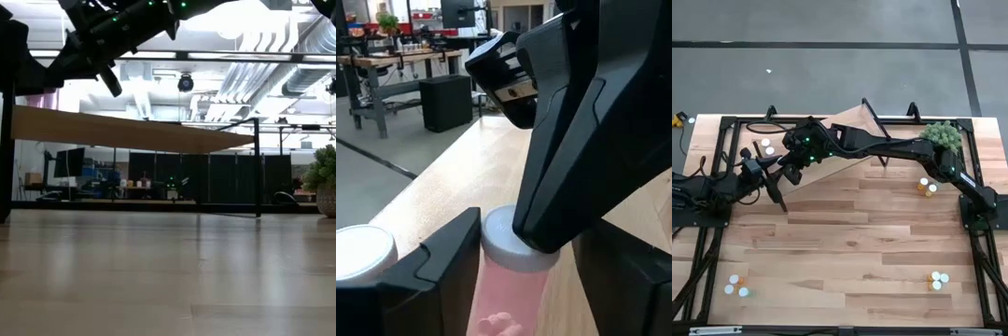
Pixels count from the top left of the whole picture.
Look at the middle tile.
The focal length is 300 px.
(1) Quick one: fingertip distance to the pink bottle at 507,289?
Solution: I estimate 2.6cm.
